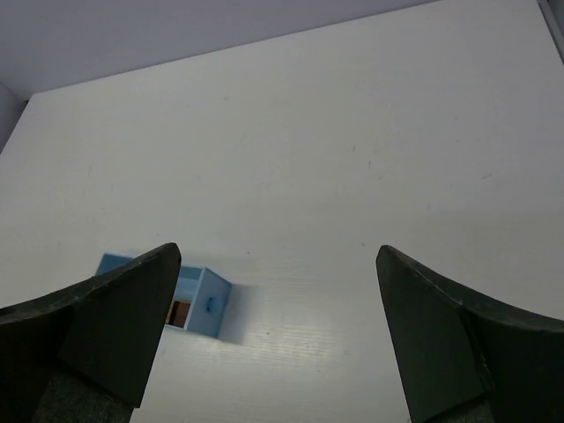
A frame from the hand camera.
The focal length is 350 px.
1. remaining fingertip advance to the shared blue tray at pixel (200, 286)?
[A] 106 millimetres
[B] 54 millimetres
A
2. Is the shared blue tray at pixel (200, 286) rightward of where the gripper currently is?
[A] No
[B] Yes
A
